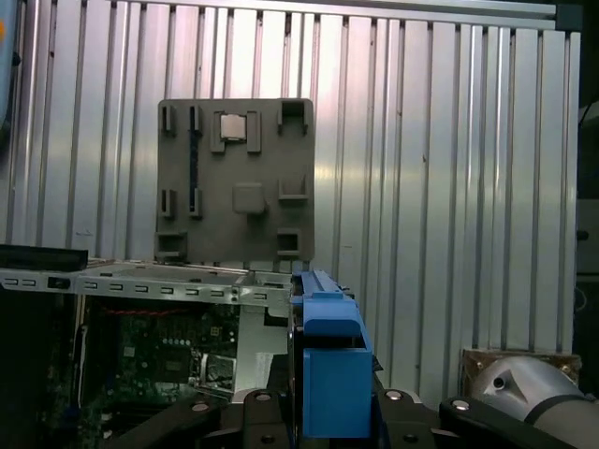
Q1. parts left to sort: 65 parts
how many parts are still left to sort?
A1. 65 parts

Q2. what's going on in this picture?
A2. a robot gripper with a blue part at its center is over a ridged metal surface, with a grey fixture plate, an open computer case with a green circuit board, and a silver cylindrical object nearby.

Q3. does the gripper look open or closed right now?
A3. the gripper looks closed.

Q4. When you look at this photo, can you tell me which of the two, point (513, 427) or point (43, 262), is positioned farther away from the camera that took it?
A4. point (43, 262)

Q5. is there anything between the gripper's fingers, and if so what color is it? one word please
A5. blue

